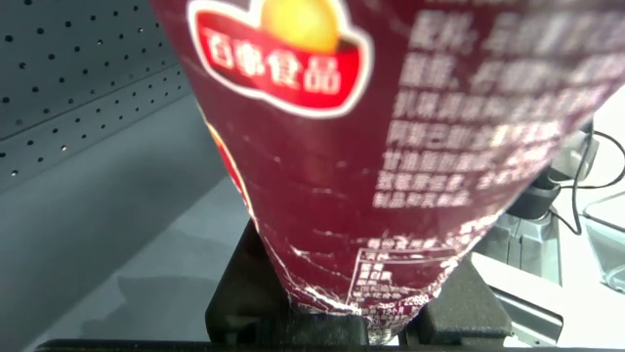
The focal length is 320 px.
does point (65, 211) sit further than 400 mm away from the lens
No

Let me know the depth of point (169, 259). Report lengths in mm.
295 mm

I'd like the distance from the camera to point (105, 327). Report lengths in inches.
9.6 in

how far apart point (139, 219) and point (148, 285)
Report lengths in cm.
7.1 cm

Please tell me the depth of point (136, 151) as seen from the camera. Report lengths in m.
0.367 m

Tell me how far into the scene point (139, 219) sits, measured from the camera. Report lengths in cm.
31.3 cm

